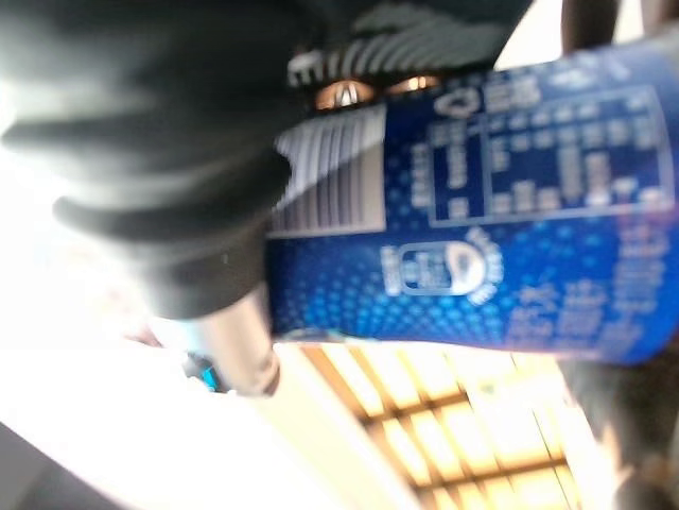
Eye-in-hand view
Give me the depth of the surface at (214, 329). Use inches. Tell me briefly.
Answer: The distance between the lens and the surface at (214, 329) is 3.3 in.
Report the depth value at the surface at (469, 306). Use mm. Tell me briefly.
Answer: From where the picture was taken, the surface at (469, 306) is about 82 mm away.
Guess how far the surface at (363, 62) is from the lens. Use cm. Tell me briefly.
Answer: From the viewpoint of this photo, the surface at (363, 62) is 7.4 cm away.
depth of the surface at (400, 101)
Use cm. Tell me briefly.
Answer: The distance from the camera to the surface at (400, 101) is 8.3 cm.
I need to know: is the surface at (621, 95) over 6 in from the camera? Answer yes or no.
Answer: no
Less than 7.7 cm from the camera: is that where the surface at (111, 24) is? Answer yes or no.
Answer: yes
